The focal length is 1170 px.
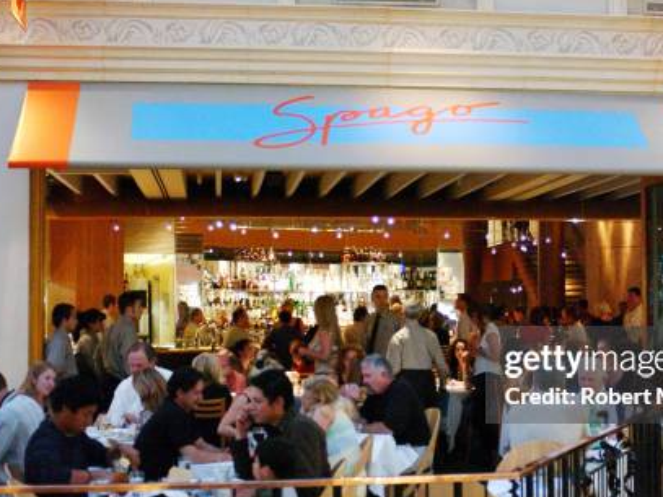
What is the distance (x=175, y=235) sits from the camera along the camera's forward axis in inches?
745

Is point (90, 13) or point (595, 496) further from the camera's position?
point (90, 13)

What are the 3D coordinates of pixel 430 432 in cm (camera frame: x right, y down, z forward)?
(82, 152, 959)

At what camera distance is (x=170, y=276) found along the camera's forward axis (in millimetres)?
18853

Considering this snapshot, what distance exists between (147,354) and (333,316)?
481 centimetres

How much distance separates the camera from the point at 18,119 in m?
11.4

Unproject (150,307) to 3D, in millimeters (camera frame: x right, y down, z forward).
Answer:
(-2933, 955, 19178)

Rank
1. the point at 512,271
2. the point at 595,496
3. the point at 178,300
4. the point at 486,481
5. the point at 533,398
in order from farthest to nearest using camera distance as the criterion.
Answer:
the point at 512,271 → the point at 178,300 → the point at 533,398 → the point at 595,496 → the point at 486,481

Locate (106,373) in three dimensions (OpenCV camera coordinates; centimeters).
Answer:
(-247, 138, 1303)

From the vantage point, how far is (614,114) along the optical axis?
11919 mm

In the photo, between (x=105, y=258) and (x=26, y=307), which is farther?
(x=105, y=258)

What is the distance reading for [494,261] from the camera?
25264 millimetres

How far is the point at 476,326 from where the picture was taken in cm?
1522

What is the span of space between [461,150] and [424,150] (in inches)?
14.5

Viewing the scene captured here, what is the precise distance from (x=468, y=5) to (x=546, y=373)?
4.11 meters

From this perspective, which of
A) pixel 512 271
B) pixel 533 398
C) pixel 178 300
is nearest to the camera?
pixel 533 398

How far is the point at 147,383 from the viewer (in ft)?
30.6

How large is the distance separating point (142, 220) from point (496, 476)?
45.9 ft

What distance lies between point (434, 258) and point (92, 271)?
6117 mm

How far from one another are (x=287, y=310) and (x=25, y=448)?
8361mm

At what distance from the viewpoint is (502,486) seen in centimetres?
700

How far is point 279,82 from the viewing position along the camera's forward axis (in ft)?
38.6

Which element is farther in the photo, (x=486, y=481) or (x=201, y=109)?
(x=201, y=109)
